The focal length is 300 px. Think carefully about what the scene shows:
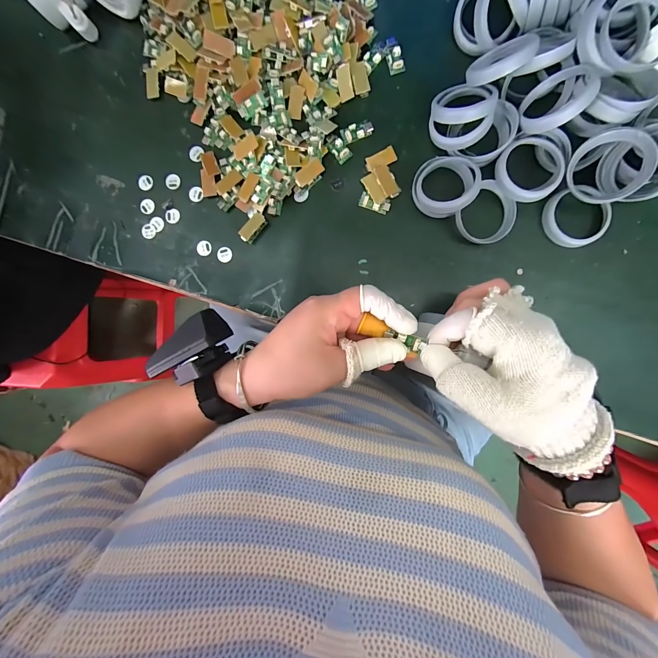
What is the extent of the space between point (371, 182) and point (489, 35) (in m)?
0.171

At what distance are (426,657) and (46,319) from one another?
881mm

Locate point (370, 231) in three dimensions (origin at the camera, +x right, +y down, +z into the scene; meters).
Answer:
(0.045, -0.104, 0.323)

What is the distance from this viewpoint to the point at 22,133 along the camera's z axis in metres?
0.379

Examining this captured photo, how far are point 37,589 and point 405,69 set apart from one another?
492 millimetres

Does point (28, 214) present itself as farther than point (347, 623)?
Yes

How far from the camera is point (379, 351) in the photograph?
0.739 ft

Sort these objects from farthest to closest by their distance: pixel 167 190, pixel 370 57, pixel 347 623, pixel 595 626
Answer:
pixel 167 190
pixel 370 57
pixel 595 626
pixel 347 623

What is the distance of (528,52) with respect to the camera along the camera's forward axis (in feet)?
0.864

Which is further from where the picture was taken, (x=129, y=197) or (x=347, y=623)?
(x=129, y=197)

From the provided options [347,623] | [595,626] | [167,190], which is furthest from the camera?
[167,190]

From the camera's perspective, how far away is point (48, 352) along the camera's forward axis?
26.80 inches

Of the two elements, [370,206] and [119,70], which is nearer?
[370,206]

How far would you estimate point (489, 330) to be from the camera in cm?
19.6

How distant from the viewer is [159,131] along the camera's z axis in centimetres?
35.0

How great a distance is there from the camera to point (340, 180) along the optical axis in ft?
1.048

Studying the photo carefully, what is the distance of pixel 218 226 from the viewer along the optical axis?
340 mm

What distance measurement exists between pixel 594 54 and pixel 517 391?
0.295 meters

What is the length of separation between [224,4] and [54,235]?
32.6 centimetres

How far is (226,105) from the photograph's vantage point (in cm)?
33.2

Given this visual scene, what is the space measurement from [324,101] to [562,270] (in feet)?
1.012

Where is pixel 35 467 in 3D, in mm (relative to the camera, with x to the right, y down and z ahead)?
(-244, 115, 249)

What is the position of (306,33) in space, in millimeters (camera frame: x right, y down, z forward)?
(-24, -316, 321)
